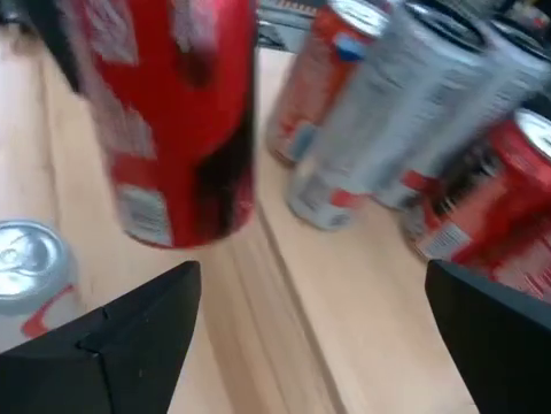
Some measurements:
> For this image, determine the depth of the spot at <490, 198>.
24.4 centimeters
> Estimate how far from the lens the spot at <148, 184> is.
14.3 centimeters
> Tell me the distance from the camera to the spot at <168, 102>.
12.3 centimeters
